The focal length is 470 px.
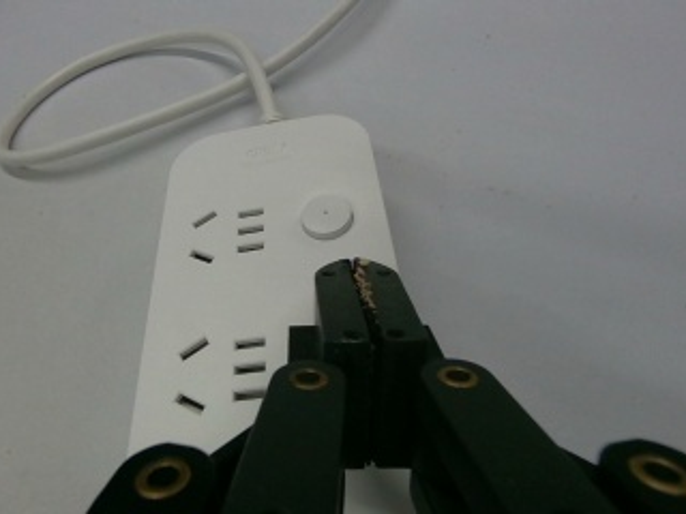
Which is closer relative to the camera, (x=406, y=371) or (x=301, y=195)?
(x=406, y=371)

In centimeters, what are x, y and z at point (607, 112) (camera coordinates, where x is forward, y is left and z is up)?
(18.6, -10.1, 5.5)

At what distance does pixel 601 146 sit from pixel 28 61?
30.6cm

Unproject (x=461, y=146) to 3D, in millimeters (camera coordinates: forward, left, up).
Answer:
(184, -46, 43)

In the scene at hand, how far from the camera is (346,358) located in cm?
7.4

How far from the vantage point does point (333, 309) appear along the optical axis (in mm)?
82

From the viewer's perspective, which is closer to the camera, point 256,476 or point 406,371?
point 256,476

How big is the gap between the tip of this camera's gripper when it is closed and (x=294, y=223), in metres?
0.029

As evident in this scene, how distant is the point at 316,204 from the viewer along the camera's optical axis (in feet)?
0.433

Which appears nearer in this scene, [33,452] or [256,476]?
[256,476]

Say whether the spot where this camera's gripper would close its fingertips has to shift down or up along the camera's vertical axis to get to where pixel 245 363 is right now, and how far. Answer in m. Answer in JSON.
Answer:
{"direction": "down", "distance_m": 0.019}

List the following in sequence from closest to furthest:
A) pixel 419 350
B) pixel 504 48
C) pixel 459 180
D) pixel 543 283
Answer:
pixel 419 350 → pixel 543 283 → pixel 459 180 → pixel 504 48

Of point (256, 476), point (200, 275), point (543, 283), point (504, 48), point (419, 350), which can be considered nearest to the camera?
point (256, 476)

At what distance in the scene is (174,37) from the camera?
0.794 ft

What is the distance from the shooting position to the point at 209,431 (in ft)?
0.331

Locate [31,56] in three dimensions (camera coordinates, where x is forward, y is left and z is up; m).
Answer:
(0.268, 0.190, 0.122)

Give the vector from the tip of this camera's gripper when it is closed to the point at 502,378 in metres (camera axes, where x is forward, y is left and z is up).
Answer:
(0.020, -0.044, -0.027)

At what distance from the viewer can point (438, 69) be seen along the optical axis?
0.697ft

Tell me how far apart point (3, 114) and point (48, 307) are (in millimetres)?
143

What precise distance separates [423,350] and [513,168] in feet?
0.399

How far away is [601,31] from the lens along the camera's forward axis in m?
0.214

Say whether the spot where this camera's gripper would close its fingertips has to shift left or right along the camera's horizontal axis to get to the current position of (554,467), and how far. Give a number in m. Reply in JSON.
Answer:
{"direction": "right", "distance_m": 0.023}

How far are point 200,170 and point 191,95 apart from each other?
95mm

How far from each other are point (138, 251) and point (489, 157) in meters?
0.137

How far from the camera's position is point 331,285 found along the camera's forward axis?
0.290 ft

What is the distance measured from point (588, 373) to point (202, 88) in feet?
0.662

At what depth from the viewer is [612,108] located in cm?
18.6
